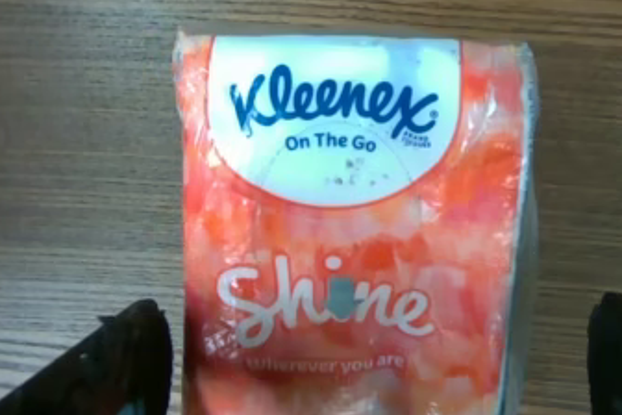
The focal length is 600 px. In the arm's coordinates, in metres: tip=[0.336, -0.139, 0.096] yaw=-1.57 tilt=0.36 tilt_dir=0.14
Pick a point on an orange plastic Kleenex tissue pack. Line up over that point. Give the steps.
Orange plastic Kleenex tissue pack: at (361, 208)
Spot straight below the gripper: (375, 332)
Offset right in the image ≈ -0.001 m
Offset up in the image ≈ 0.023 m
Image right, in the arm's axes = (cos(yaw), sin(yaw)) = (cos(-1.57), sin(-1.57)) = (0.001, -1.000)
Image up, in the arm's axes = (-sin(yaw), cos(yaw)) = (1.000, 0.001)
Move = offset right · image right + offset up · image up = -0.001 · (0.001, -1.000) + 0.023 · (1.000, 0.001) = (0.023, 0.001) m
Goal = tip + move = (0.336, -0.139) + (0.023, 0.001) = (0.359, -0.138) m
Distance to move = √(0.023² + 0.001²) = 0.023 m
Lined up before moving (within 0.02 m)? 0.023 ≥ 0.02, so no
